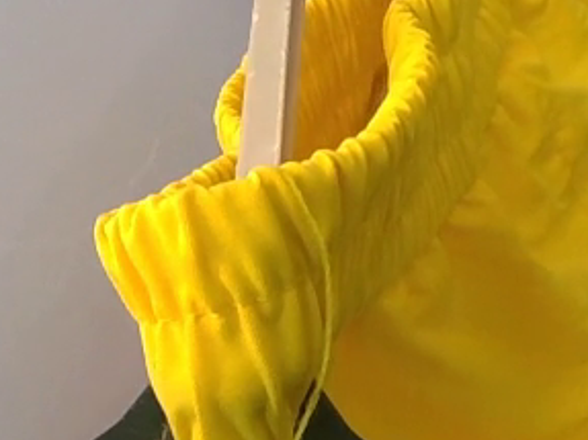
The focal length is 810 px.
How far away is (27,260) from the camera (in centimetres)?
65.3

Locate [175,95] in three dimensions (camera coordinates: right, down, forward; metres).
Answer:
(-0.103, -0.107, 0.698)

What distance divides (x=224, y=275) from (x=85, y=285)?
61.0cm

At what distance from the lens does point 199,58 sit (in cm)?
70.5

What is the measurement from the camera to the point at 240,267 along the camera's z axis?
9.5cm

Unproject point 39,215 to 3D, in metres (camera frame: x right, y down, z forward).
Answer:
(-0.209, -0.003, 0.654)

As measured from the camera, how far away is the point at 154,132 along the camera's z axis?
693mm

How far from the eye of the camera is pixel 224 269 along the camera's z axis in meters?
0.095

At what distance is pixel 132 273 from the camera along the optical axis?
9.7 centimetres

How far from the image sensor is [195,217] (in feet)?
0.307

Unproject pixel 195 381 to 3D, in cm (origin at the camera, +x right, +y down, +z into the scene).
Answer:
(-1.2, 1.9, 9.4)

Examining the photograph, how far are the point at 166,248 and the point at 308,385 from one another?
26mm

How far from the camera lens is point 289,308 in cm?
9.7

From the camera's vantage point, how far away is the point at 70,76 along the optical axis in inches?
25.72
